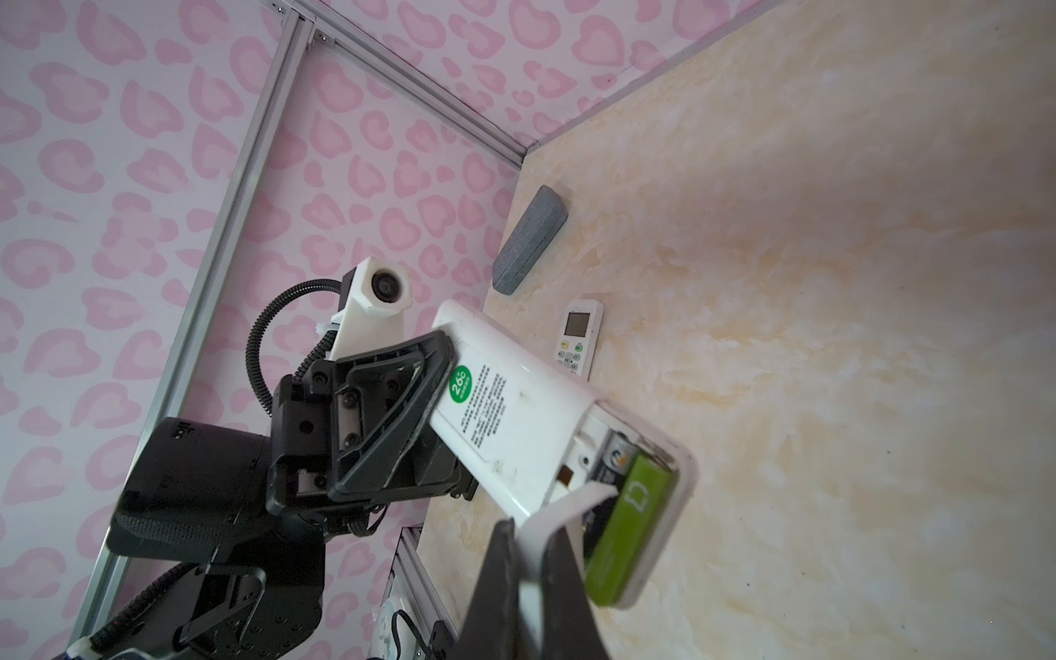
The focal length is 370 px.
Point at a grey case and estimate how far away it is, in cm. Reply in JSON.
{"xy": [544, 216], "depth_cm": 52.6}
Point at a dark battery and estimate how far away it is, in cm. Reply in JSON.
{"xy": [621, 450], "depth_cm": 10.8}
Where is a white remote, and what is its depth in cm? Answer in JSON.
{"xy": [581, 322], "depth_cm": 42.7}
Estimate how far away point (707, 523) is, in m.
0.274
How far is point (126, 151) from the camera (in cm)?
48.5
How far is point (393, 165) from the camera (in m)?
0.659
